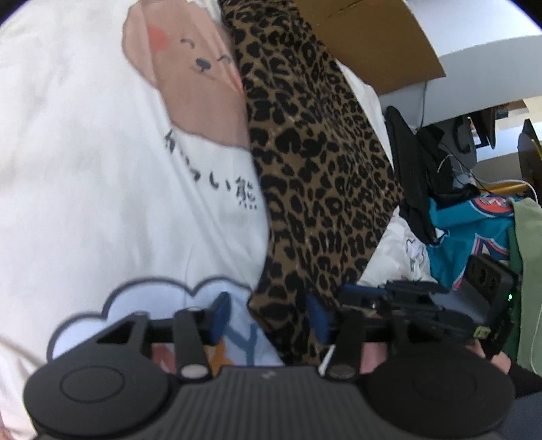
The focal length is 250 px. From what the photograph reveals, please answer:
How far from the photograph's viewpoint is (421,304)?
25.0 cm

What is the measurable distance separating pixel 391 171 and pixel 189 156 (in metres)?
0.35

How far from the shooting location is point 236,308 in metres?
0.17

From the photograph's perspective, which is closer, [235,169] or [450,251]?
[235,169]

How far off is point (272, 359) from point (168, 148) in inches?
6.64

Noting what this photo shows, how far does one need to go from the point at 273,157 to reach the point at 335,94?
22.3 cm

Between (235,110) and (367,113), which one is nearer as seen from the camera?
(235,110)

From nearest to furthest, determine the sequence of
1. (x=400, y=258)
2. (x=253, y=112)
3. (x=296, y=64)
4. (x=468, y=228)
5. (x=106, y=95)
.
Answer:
1. (x=106, y=95)
2. (x=253, y=112)
3. (x=296, y=64)
4. (x=400, y=258)
5. (x=468, y=228)

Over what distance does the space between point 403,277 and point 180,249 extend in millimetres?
379

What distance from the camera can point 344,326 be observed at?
0.08 meters

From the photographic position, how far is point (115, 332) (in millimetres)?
76

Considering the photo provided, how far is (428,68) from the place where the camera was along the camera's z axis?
0.37 m

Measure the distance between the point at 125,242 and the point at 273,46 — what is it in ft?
0.82

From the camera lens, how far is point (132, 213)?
0.434 feet

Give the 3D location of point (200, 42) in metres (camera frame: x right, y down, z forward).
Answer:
(-0.068, -0.176, 0.177)

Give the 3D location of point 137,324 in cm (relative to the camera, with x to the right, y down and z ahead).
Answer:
(-5.0, 3.4, 7.9)

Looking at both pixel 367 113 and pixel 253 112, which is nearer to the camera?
pixel 253 112

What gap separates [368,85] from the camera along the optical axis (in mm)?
463

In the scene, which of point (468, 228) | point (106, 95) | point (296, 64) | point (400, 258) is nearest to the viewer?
point (106, 95)

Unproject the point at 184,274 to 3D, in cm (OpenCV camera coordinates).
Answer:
(-5.6, 2.6, 15.0)

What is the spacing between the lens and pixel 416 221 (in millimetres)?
488

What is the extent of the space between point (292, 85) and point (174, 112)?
0.450ft

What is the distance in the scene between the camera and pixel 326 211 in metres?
0.25
